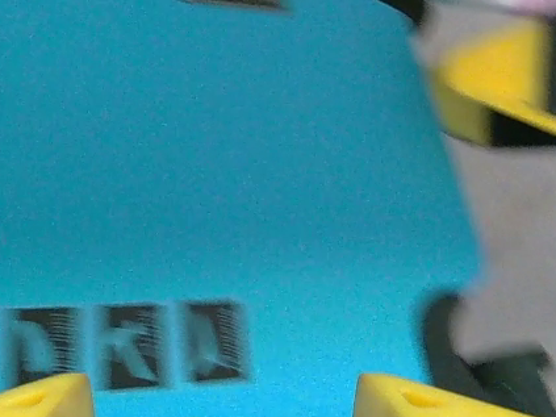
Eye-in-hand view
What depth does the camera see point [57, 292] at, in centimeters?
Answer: 16.1 centimeters
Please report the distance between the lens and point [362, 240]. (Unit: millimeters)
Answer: 212 millimeters
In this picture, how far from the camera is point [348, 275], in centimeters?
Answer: 20.4 centimeters
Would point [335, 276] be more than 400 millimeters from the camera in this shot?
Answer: Nope
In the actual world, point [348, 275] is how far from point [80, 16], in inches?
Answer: 6.0 inches
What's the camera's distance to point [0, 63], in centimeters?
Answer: 18.7 centimeters
